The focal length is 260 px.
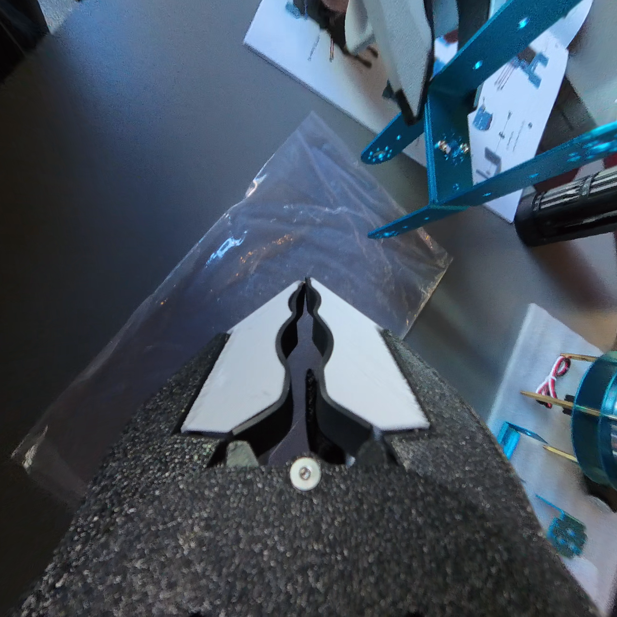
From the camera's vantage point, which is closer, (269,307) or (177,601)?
(177,601)

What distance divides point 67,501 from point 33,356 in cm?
8.9

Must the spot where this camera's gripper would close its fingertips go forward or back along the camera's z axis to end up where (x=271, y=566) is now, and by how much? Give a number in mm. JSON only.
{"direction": "back", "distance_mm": 112}

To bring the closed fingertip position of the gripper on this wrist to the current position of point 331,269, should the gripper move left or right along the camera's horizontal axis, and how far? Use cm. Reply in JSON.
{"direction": "right", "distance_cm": 1.9}

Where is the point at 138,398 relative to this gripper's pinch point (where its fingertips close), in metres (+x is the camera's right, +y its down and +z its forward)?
(-0.109, 0.073, 0.014)

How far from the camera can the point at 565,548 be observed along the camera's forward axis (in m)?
0.249

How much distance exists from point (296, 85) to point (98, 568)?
10.42 inches

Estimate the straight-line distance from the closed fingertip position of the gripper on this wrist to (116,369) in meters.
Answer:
0.132

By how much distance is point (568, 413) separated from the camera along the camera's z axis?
25.8cm

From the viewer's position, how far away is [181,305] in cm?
17.4

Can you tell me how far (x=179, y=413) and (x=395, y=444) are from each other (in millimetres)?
54

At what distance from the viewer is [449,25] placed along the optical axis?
0.440 feet

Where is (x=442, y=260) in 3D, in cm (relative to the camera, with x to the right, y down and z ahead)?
(12.4, -4.5, 24.0)

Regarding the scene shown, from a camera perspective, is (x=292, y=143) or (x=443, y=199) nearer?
(x=443, y=199)

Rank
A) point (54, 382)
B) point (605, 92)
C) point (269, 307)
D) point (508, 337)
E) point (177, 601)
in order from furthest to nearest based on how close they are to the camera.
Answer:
1. point (605, 92)
2. point (508, 337)
3. point (54, 382)
4. point (269, 307)
5. point (177, 601)

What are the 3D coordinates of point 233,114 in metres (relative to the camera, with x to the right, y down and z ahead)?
(-0.053, -0.138, 0.184)

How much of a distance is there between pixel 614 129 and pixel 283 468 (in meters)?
0.121

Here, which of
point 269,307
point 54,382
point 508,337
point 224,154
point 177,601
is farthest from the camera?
point 508,337

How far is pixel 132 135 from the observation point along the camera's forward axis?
0.166 metres

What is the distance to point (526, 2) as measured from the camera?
0.280ft

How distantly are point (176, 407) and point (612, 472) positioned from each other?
0.320m

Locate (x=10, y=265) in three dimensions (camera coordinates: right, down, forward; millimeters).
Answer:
(-170, -24, 147)

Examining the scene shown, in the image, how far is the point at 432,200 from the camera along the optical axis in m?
0.124

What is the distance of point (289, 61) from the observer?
7.71 inches

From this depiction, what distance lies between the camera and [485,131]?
25.2cm

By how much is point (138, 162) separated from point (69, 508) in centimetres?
21.7

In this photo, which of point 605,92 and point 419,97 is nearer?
point 419,97
